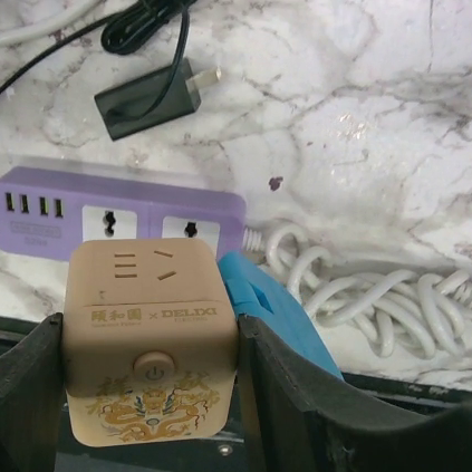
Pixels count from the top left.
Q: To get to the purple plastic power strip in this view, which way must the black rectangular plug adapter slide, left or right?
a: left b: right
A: a: left
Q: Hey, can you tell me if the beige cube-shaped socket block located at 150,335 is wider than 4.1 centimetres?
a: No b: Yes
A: b: Yes
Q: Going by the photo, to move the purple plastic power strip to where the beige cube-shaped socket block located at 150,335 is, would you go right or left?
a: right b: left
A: a: right
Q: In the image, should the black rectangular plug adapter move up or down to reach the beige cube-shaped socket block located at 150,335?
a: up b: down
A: b: down
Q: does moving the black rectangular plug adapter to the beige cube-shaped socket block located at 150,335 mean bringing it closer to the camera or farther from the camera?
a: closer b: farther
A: a: closer
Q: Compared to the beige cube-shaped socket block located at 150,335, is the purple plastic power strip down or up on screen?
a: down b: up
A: b: up
